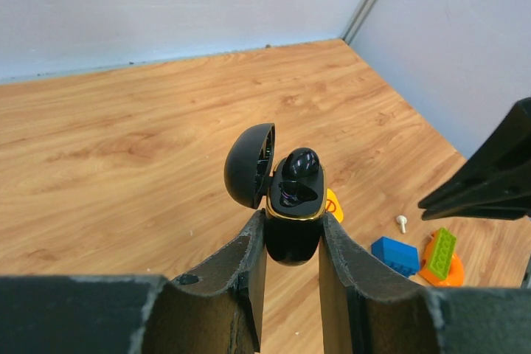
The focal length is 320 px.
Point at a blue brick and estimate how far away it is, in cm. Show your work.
Pixel: (394, 252)
Opposite edges: (376, 241), (420, 268)
Apparent span = √((420 − 376)² + (268 − 241)²) = 52 px
Real span ≈ 7.5 cm
Depth = focal length × real span ÷ apparent span = 320 × 7.5 ÷ 52 = 46.2 cm
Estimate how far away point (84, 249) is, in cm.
33.2
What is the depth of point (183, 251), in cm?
37.5
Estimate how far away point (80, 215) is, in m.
0.349
